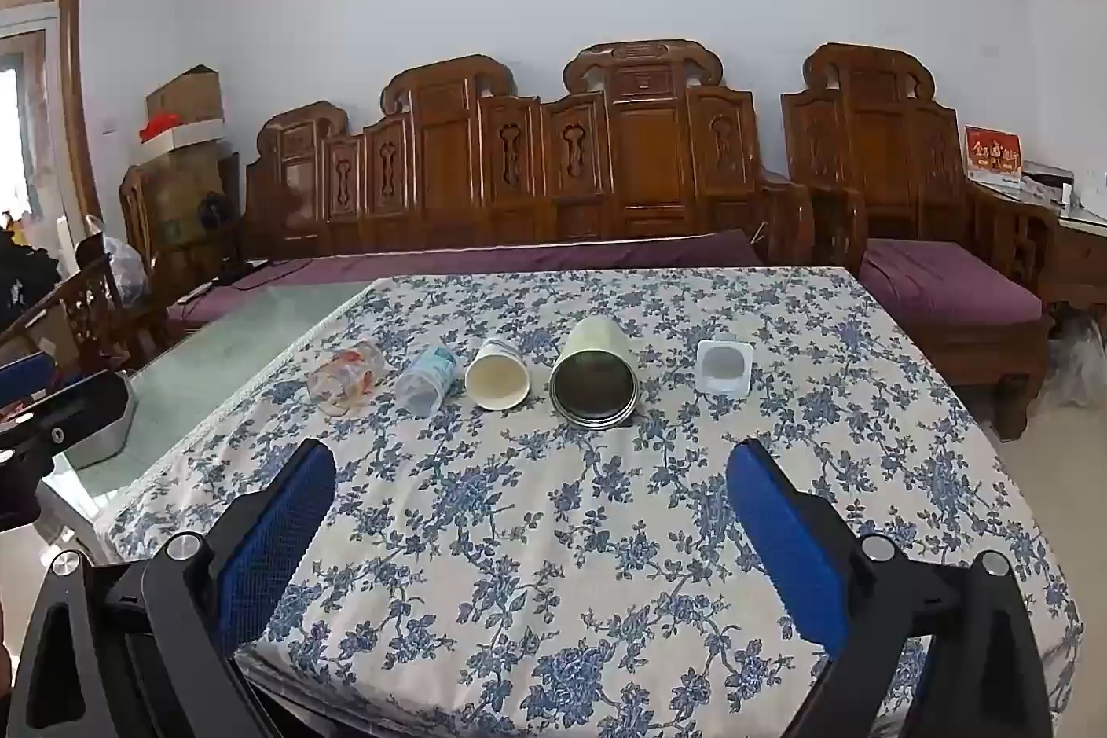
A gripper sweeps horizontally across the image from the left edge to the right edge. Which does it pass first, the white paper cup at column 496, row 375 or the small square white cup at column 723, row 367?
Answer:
The white paper cup.
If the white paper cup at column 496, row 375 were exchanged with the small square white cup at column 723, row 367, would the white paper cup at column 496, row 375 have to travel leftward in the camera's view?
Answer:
No.
